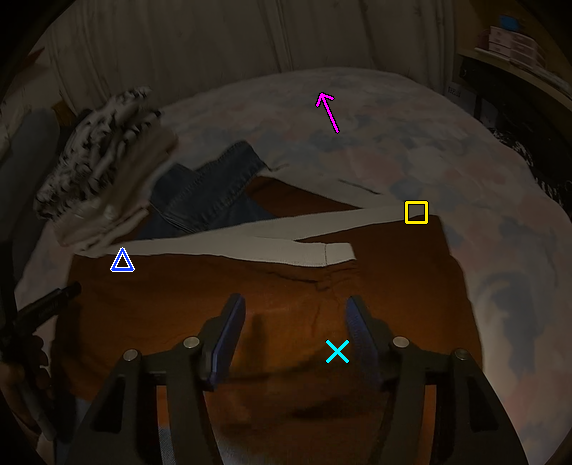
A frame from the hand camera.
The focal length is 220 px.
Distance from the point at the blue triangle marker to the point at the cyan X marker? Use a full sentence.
The 3D distance between the point at the cyan X marker and the point at the blue triangle marker comes to 11.8 inches.

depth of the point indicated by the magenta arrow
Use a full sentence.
The depth of the point indicated by the magenta arrow is 23.0 inches.

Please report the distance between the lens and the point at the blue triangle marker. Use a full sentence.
Measured from the camera, the point at the blue triangle marker is 9.8 inches away.

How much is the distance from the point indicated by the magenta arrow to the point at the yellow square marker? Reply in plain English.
Straight-line distance, the point indicated by the magenta arrow to the point at the yellow square marker: 21.2 inches.

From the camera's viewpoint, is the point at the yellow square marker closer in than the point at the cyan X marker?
no

